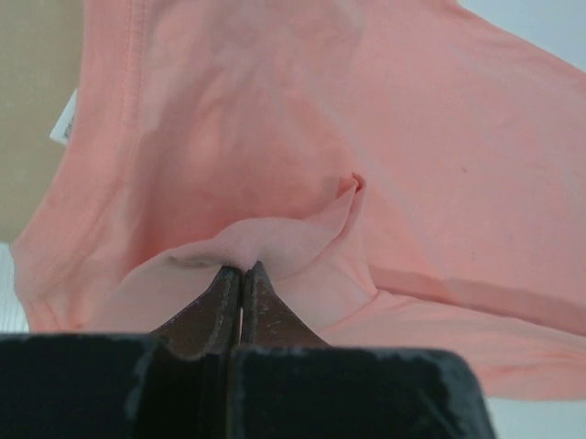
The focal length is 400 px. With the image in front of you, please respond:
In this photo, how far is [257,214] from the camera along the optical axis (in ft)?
0.97

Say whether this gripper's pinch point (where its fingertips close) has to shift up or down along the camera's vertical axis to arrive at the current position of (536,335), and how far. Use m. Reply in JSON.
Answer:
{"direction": "down", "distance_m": 0.092}

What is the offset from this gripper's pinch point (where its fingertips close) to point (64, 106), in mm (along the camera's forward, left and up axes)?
(23, 86, 70)

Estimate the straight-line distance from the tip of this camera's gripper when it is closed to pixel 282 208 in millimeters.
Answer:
156

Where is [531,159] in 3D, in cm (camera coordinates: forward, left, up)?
(40.4, -23.3, 5.9)

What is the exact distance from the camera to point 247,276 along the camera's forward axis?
0.12 m

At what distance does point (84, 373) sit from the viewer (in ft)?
0.10

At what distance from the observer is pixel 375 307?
1.076 feet

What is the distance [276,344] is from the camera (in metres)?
0.07

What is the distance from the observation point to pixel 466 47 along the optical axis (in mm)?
368

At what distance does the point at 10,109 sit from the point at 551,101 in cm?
46.0

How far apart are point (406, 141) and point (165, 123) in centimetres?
21.9

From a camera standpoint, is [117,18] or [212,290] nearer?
[212,290]

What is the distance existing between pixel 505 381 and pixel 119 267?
0.38 meters

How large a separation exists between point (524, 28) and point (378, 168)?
21.5cm

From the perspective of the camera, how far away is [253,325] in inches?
3.37

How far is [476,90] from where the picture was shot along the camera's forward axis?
0.37m

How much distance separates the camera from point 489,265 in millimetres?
387

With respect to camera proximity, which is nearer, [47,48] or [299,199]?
[47,48]

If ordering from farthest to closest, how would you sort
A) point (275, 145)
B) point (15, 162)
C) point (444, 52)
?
point (444, 52) → point (275, 145) → point (15, 162)

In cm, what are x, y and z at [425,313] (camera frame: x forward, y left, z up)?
(34.5, -11.2, -8.0)

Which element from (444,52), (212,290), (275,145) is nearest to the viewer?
(212,290)

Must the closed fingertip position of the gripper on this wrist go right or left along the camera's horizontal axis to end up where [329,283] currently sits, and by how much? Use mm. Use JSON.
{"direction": "right", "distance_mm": 45}

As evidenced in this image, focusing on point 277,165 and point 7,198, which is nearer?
point 7,198

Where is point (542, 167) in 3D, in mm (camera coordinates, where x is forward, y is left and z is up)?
(410, -247, 51)

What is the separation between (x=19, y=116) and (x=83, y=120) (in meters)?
0.03

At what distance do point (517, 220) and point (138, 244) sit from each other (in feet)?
1.17
